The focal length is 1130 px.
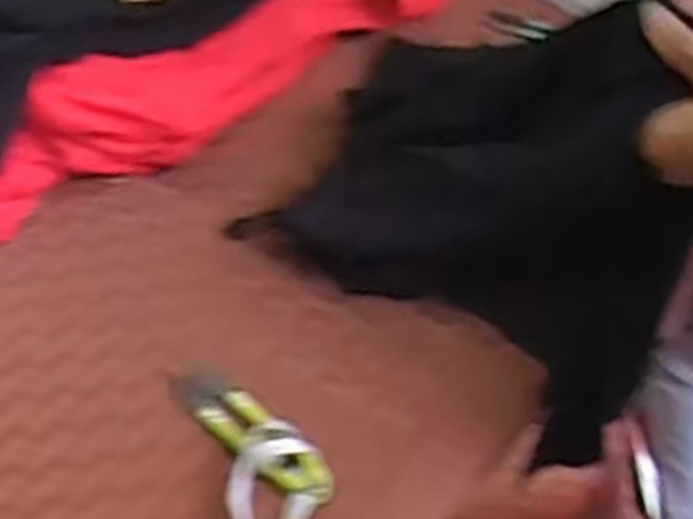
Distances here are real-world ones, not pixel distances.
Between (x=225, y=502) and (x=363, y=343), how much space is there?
4.50 inches

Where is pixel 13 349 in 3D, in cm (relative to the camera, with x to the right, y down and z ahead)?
(-15.6, 4.2, 52.8)

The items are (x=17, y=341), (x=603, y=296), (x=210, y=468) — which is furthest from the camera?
(x=603, y=296)

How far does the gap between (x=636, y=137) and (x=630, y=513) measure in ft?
1.93

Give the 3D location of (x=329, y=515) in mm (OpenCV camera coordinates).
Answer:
(-7, 105, 465)

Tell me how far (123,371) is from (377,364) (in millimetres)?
119

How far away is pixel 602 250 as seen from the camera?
0.59 metres

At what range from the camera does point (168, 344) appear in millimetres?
540

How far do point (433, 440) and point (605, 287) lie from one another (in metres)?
0.15

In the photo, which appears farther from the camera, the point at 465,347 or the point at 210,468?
the point at 465,347

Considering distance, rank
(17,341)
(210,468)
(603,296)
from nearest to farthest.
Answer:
(210,468) → (17,341) → (603,296)

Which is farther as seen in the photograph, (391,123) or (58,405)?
(391,123)

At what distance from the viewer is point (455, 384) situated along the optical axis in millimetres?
529

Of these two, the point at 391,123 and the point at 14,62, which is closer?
the point at 14,62

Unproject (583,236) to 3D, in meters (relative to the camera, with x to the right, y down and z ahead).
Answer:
(0.120, -0.012, 0.574)

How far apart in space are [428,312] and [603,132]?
125mm

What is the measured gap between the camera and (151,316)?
1.814 feet

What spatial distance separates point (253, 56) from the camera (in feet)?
2.34

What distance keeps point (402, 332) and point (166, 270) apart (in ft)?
0.41

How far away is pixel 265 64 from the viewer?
2.361 feet

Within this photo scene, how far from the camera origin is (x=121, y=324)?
54.7 cm

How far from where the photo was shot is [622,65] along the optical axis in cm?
57.0

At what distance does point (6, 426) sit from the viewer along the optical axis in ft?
1.63
